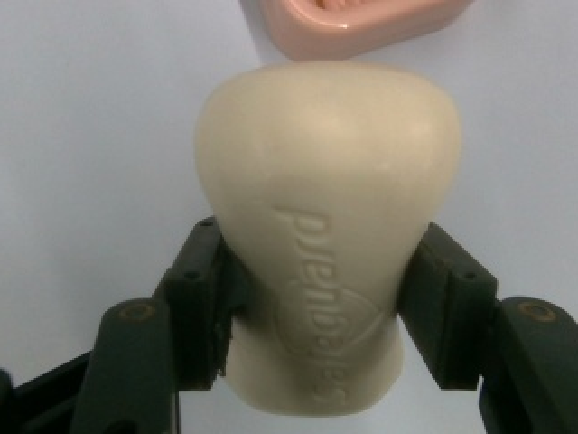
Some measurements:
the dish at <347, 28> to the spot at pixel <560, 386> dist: 11.6 cm
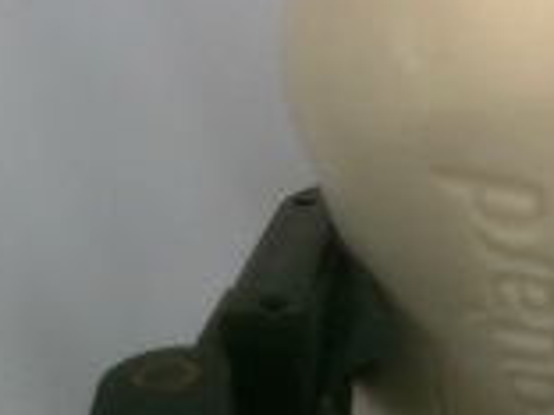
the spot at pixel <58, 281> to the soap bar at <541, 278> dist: 13.1 cm
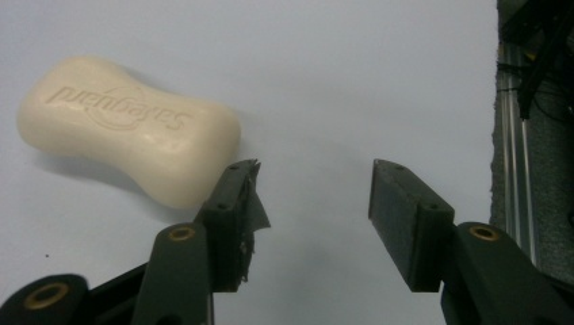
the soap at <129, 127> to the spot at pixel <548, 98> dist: 146.1 cm
